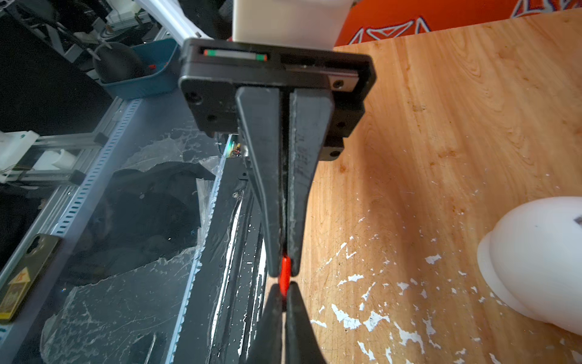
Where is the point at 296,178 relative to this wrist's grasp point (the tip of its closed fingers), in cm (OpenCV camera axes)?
(0.5, -5.0, 0.3)

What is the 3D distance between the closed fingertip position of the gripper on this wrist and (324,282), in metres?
0.22

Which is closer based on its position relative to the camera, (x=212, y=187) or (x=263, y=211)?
(x=263, y=211)

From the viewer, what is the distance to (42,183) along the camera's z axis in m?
0.55

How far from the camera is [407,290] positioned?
0.27 m

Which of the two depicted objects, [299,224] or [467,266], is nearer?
[299,224]

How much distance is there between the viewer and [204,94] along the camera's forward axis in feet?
0.33

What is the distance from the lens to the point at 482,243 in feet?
0.87

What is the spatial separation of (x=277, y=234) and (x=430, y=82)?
483 mm

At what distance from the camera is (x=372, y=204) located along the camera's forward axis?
1.070ft

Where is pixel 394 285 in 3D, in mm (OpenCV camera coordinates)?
(147, 134, 271)

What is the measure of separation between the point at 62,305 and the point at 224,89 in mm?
522

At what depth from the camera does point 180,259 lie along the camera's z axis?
0.36 m

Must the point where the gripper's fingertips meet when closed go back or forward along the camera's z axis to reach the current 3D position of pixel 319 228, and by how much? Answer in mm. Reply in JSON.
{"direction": "forward", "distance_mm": 233}

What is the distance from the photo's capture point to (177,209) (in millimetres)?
406

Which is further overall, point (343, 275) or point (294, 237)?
point (343, 275)

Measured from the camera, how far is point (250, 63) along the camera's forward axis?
10.0 centimetres

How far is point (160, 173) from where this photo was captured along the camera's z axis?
464 mm

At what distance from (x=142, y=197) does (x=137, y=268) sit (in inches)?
5.55

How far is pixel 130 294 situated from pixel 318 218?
1.118ft

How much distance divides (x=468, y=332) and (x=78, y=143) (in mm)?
891

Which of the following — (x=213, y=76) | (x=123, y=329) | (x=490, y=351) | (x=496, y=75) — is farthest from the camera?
(x=496, y=75)

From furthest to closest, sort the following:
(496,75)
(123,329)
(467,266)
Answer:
(496,75)
(123,329)
(467,266)

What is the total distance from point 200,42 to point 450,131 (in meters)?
0.42

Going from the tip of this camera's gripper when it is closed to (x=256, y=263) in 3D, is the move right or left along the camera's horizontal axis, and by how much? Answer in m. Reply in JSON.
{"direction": "left", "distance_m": 0.046}

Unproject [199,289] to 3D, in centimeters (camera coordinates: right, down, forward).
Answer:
(-13.5, 16.6, 32.5)

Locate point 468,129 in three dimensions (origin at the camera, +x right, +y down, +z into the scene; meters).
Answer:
(0.315, -0.077, 0.349)
